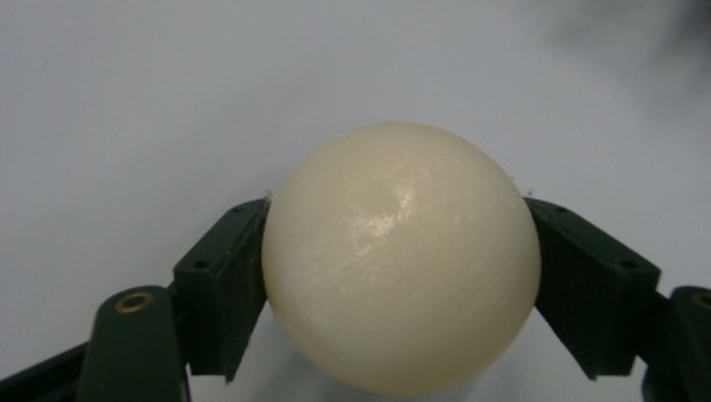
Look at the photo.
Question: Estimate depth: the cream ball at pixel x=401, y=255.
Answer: 72 mm

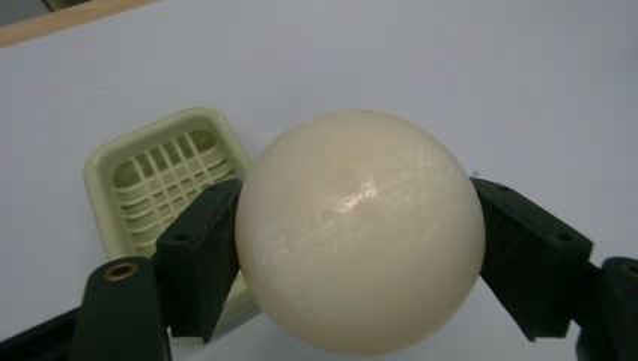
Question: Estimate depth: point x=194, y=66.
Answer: 268 mm

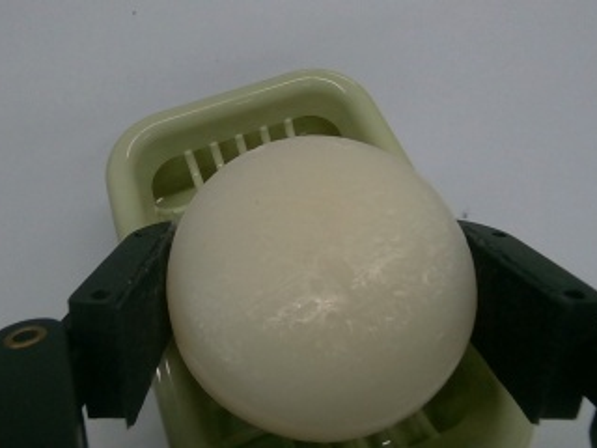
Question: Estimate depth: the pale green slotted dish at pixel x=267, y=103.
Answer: 128 mm

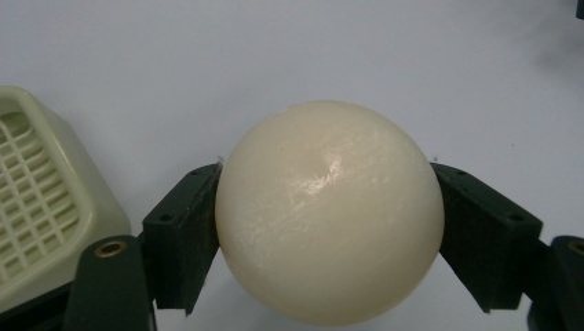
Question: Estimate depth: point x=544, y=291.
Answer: 64 mm

